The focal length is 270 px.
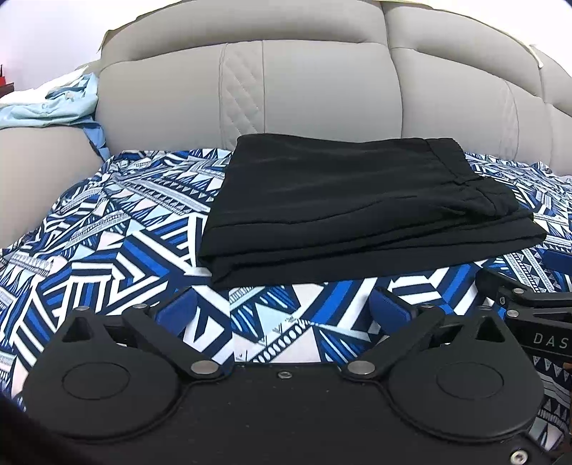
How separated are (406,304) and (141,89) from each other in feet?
1.775

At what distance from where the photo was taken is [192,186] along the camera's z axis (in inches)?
11.11

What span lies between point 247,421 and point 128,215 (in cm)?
24.1

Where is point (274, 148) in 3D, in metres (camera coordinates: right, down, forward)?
(-0.012, -0.086, 0.288)

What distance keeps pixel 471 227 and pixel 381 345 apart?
0.162m

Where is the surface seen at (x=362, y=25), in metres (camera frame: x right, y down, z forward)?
(0.161, -0.416, 0.424)

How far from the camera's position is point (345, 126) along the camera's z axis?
45.5cm

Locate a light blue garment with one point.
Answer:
(54, 104)

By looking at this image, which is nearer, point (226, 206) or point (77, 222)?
point (226, 206)

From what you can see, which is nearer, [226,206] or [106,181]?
[226,206]

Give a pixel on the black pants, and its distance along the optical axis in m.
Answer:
(350, 204), 0.172 m

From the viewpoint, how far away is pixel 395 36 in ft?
1.458

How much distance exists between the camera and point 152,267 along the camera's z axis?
0.546ft

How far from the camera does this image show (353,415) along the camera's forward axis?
0.044 m

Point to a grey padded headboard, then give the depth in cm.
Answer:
(322,89), 43.1 cm

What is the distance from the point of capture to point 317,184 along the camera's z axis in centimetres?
21.7

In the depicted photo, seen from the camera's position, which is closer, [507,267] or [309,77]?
[507,267]

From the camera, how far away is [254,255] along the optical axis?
0.493 ft

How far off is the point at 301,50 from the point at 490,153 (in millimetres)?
478

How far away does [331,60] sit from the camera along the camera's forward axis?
1.389 ft
